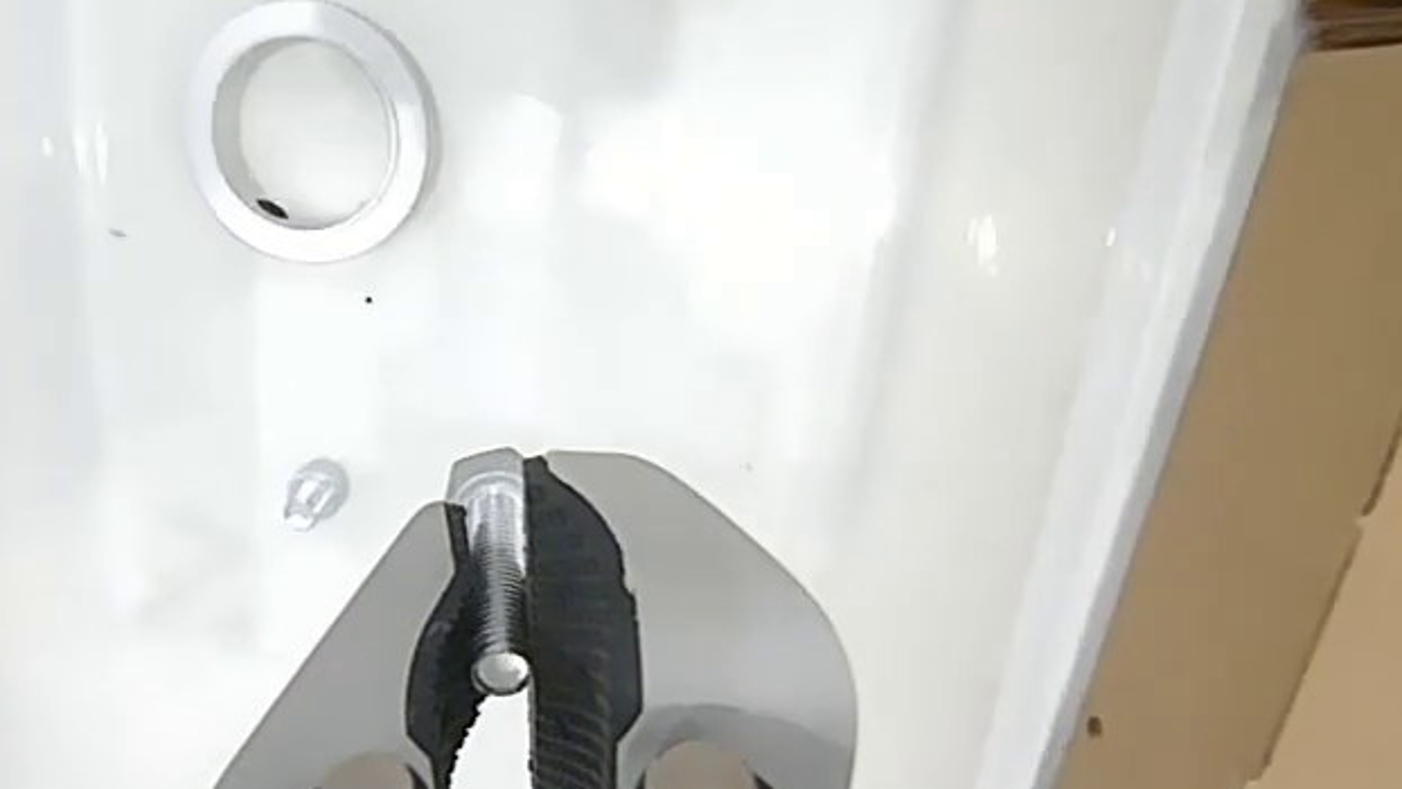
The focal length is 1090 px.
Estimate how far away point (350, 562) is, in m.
0.259
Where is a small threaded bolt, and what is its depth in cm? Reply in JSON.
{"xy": [483, 483], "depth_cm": 12.7}
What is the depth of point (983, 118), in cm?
21.4
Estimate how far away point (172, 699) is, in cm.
27.6
